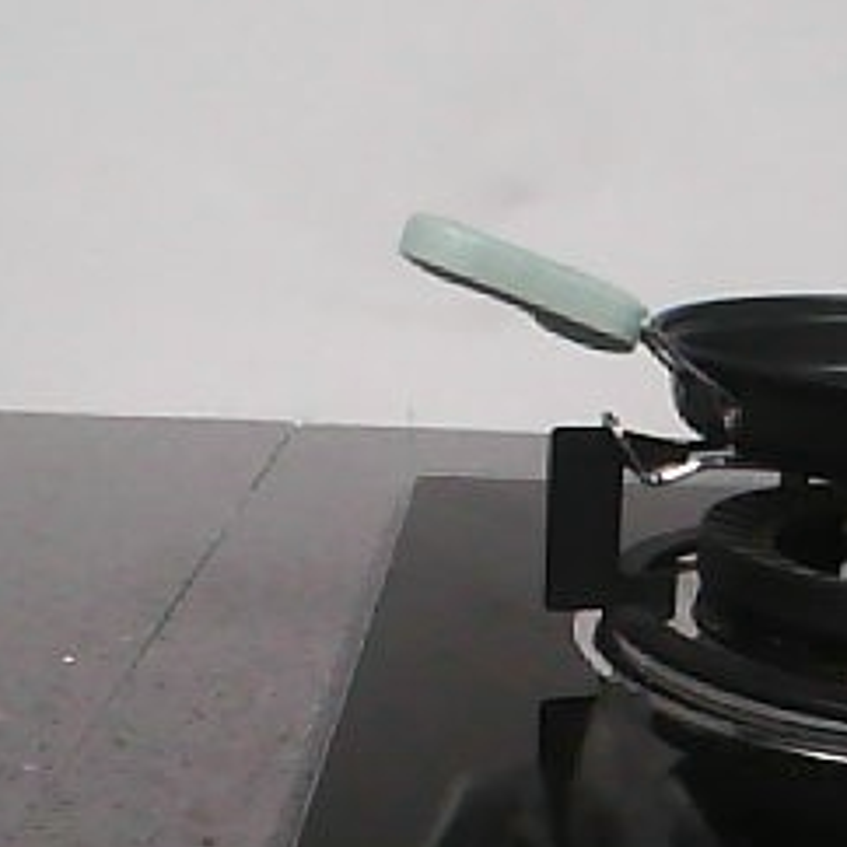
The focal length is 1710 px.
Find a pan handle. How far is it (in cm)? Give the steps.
Location: (579, 306)
Endpoints: (405, 236), (638, 331)
Size in the image = √((638 - 405)² + (331 - 236)²) = 252 px
Actual size ≈ 6.1 cm
Depth = focal length × actual size / size in the image = 1710 × 6.1 / 252 = 41.4 cm
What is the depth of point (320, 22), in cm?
69.4
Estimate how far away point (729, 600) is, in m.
0.451
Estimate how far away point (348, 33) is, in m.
0.695
